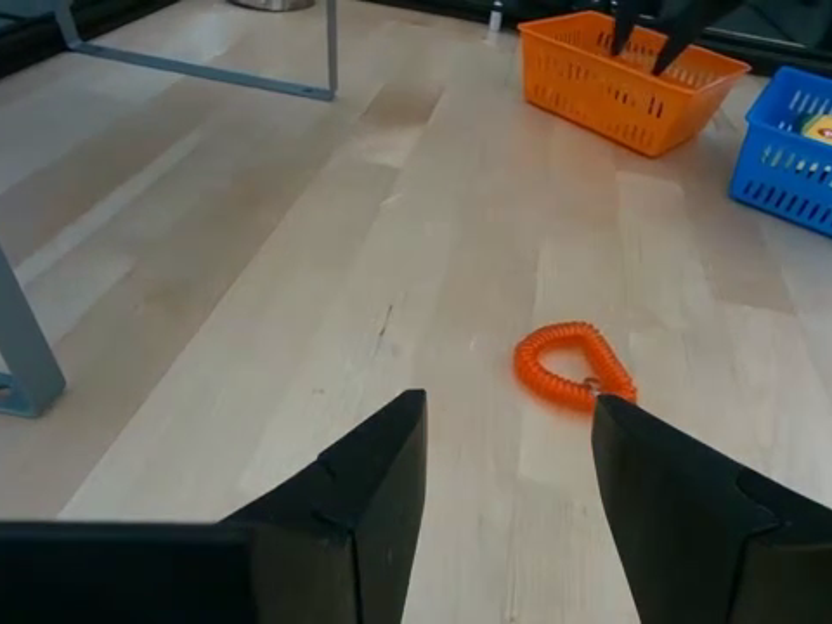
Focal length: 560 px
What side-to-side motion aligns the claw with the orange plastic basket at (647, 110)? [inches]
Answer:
Right 5.0 inches
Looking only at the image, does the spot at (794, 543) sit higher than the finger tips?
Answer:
No
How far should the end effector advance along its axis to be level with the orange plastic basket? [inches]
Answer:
13.1 inches
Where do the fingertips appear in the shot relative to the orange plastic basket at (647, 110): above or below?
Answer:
Below
